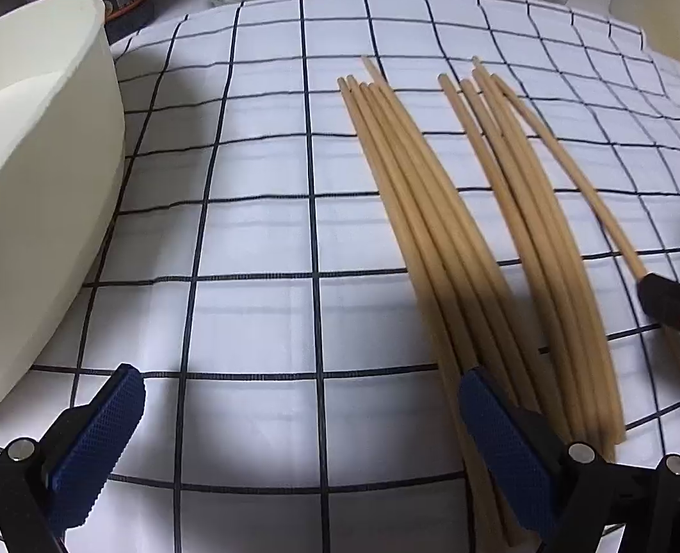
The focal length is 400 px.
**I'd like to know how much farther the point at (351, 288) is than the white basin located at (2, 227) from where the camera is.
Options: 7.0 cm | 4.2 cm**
7.0 cm

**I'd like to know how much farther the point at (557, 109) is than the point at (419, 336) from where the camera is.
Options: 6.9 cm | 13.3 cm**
6.9 cm

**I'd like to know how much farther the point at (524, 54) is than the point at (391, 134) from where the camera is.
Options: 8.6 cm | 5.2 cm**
5.2 cm

